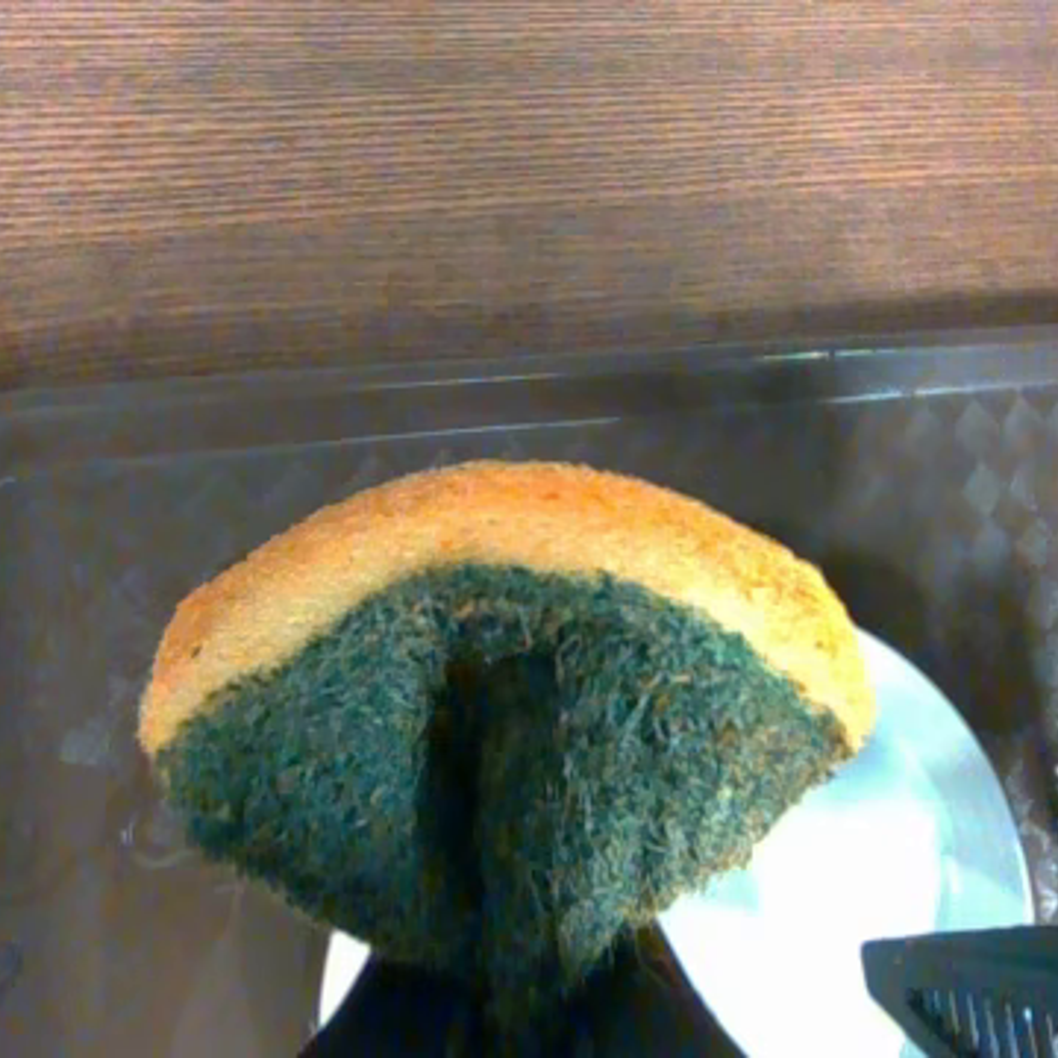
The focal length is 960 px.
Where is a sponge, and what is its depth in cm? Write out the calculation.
Position in the image: (506, 695)
Endpoints: (337, 507), (671, 901)
Span in pixels = √((671 - 337)² + (901 - 507)²) = 517 px
True span ≈ 4.0 cm
Depth = focal length · true span / span in pixels = 960 · 4.0 / 517 = 7.4 cm
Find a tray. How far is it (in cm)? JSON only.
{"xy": [988, 468], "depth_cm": 28.6}
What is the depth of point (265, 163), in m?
0.233
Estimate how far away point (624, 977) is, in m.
0.063
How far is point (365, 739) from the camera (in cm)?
7.2
